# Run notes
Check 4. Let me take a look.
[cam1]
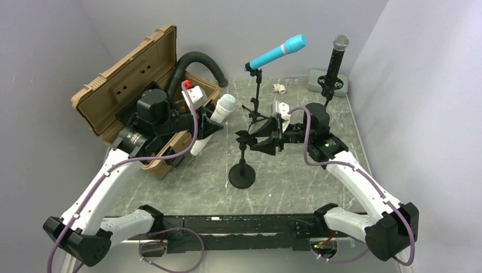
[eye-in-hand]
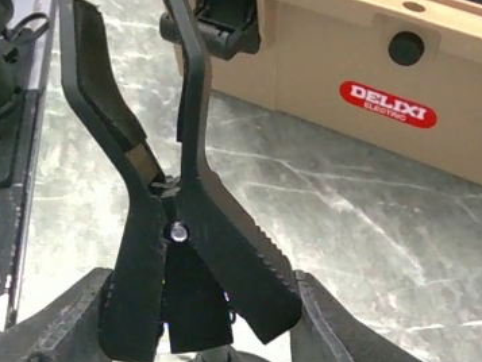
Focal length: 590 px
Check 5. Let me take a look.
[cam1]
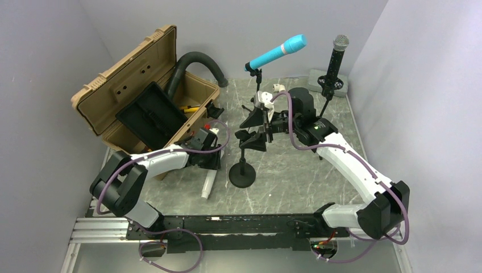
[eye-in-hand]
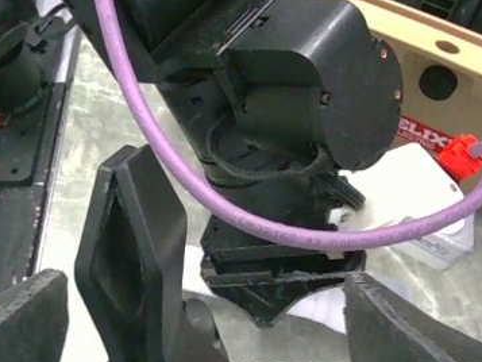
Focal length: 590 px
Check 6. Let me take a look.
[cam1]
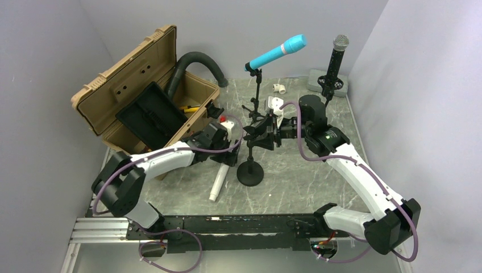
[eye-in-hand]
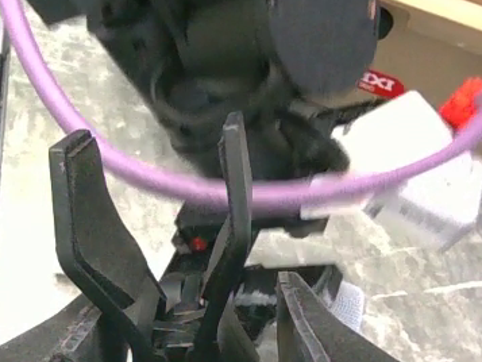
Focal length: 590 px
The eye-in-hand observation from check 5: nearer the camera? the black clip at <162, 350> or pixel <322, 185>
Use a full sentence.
In the depth comparison of the black clip at <162, 350> and pixel <322, 185>, the closer one is the black clip at <162, 350>.
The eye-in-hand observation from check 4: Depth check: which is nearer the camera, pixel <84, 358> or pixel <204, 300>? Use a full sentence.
The nearer to the camera, of pixel <84, 358> and pixel <204, 300>, is pixel <84, 358>.
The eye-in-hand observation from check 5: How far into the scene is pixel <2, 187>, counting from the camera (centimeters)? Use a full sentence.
Pixel <2, 187> lies at roughly 50.8 centimeters from the camera.
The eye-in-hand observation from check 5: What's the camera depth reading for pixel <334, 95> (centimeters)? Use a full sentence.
The depth of pixel <334, 95> is 22.8 centimeters.
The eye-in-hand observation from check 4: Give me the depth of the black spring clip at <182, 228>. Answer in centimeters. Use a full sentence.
The photo places the black spring clip at <182, 228> at a depth of 12.4 centimeters.
